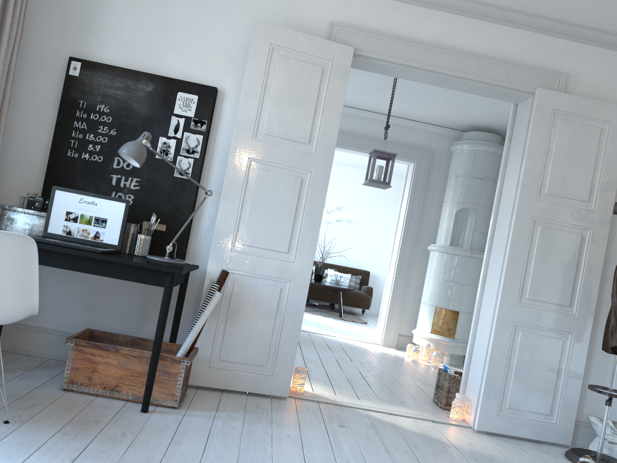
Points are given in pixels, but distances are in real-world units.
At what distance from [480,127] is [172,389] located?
4944 millimetres

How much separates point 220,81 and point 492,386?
271 cm

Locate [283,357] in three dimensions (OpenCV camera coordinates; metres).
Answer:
(-0.16, 0.75, 3.45)

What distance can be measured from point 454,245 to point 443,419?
2965 millimetres

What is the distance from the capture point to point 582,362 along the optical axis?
3.60m

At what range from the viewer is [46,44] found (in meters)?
3.44

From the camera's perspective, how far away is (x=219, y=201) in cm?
351

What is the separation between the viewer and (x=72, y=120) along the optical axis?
3.39 metres

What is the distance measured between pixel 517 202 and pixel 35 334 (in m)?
3.26

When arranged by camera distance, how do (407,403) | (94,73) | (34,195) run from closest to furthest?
(34,195)
(94,73)
(407,403)

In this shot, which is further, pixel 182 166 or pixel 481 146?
pixel 481 146

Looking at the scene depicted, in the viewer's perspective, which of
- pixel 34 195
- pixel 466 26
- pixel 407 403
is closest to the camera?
pixel 34 195

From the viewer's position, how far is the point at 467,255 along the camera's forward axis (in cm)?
608

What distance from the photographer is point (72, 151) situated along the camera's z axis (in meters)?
3.39

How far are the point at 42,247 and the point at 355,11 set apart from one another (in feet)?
8.05

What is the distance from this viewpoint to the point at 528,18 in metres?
3.59

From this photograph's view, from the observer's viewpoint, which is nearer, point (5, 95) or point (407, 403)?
point (5, 95)

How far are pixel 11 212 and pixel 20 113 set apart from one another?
2.50 feet

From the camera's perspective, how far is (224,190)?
3.34 metres

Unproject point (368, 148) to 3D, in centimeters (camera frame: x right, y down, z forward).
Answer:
(74, -115, 661)

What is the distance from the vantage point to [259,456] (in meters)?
2.47

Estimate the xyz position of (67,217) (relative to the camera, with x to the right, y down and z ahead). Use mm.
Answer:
(-1386, -138, 3068)
